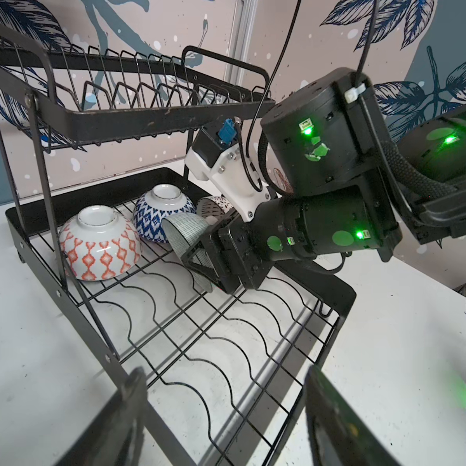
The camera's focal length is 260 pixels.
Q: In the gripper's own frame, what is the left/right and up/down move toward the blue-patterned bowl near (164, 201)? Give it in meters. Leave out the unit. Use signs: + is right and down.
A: (-0.094, 0.065)
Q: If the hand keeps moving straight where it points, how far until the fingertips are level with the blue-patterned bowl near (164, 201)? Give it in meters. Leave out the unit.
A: 0.327
